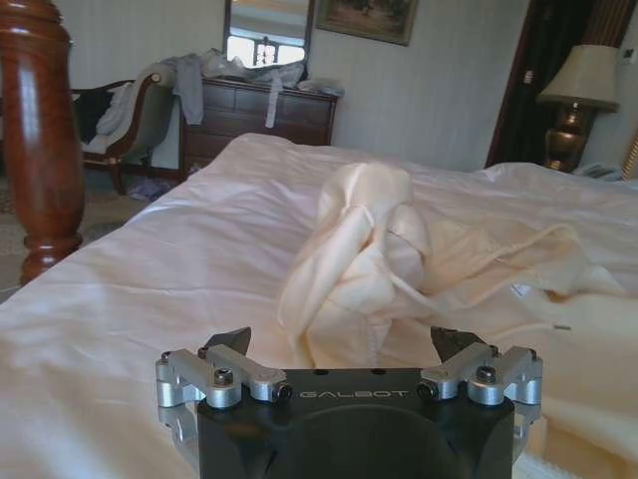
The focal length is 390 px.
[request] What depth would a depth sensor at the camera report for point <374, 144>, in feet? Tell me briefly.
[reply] I'd estimate 11.9 feet.
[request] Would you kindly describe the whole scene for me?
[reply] A crumpled cream-coloured cloth lies on a bed with pale bedding, just beyond a black and silver robot gripper. Behind the bed are a dark wooden dresser with fabric draped over it, a mirror, a framed picture and an upholstered seat. A lamp with a beige shade stands on the right, and a turned wooden post is on the left.
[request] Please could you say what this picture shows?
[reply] It shows a robot gripper facing a rumpled cream cloth on a bed in a furnished bedroom.
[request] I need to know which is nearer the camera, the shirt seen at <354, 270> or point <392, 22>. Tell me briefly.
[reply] It's the shirt seen at <354, 270>.
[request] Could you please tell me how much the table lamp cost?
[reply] The photo can't show its price.
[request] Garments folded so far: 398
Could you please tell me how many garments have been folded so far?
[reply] 398 garments
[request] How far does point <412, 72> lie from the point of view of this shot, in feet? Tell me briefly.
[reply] Its depth is about 11.3 feet.
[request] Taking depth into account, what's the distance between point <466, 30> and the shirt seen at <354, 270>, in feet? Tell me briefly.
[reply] 12.7 feet or so.
